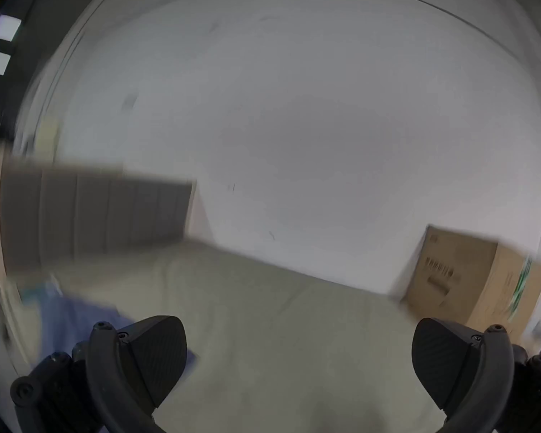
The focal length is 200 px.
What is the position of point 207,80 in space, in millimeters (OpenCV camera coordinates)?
(-520, -1032, 1309)

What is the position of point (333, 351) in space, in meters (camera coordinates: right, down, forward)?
(0.176, 0.411, 0.509)

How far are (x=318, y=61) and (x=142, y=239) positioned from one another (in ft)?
5.02

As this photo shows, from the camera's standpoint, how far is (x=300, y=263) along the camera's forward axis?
120.2 cm

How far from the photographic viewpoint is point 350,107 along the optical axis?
3.555 feet

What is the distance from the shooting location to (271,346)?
49.2 centimetres

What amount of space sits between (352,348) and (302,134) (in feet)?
3.69

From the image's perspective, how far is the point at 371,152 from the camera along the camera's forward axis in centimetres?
107.1

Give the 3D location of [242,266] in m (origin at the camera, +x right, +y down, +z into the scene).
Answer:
(-0.154, 0.263, 1.071)

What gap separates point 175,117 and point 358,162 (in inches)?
54.28

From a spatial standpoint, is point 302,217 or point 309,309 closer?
point 309,309

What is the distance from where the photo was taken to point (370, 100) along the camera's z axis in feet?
3.44

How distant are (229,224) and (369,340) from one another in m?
1.02

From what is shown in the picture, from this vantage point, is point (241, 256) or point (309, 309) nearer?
point (309, 309)

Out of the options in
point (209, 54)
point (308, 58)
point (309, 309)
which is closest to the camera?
point (309, 309)

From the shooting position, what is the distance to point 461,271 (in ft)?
1.90

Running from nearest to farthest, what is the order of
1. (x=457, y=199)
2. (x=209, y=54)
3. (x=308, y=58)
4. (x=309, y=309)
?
(x=309, y=309) < (x=457, y=199) < (x=308, y=58) < (x=209, y=54)

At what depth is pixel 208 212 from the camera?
1333 millimetres

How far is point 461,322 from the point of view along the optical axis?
1.526 feet

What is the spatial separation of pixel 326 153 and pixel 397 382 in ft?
3.77

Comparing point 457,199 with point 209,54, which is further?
point 209,54

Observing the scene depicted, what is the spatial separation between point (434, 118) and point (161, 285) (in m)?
1.73

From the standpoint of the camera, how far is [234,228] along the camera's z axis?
4.241ft
